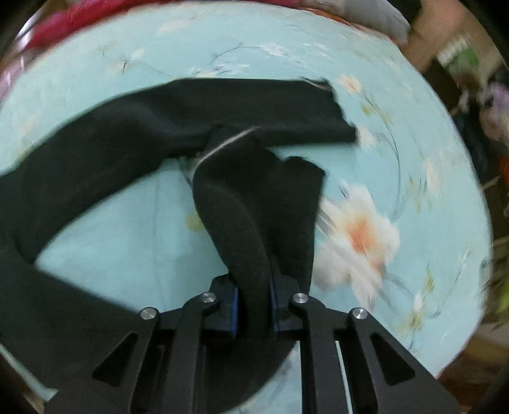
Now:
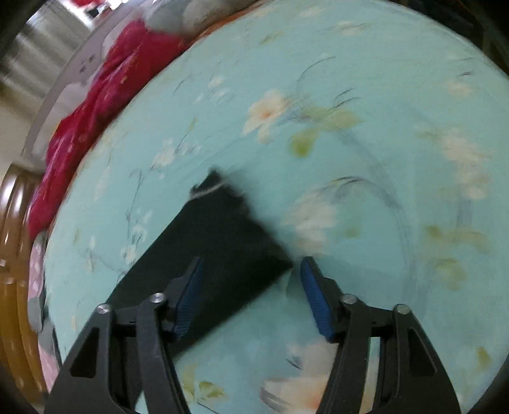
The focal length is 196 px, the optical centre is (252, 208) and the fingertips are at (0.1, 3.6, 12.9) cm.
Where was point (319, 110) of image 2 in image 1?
[378, 106]
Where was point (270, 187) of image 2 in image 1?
[350, 112]
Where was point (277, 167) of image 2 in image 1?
[354, 109]
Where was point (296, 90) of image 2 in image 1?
[369, 90]
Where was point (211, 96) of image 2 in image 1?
[316, 49]
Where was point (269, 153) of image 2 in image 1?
[351, 100]
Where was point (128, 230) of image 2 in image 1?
[211, 61]
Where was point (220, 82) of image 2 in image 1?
[324, 49]
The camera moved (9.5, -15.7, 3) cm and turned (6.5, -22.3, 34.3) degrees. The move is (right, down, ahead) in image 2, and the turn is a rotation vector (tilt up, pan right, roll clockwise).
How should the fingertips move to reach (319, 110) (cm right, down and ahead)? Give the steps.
In image 1: (378, 106)
Lens distortion: too large to triangulate
Depth ~ 15.1 cm
Right of the camera ~ 5.9 cm
Down from the camera ~ -8.7 cm
From the fingertips = (right, down, depth) - fingertips = (5.9, -8.7, 15.1) - (0.1, 3.6, 12.9) = (5.8, -12.3, 2.2) cm
Between the fingers? no
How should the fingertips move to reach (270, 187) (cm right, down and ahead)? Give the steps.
In image 1: (350, 112)
Lens distortion: too large to triangulate
Depth ~ 14.7 cm
Right of the camera = (x - centre x) * depth / focal length = (270 - 252) * 14.7 / 196 = 1.3 cm
Down from the camera = (y - centre y) * depth / focal length = (187 - 208) * 14.7 / 196 = -1.6 cm
From the fingertips = (right, down, depth) - fingertips = (1.3, -1.6, 14.7) - (0.1, 3.6, 12.9) = (1.2, -5.2, 1.8) cm
Between the fingers? no
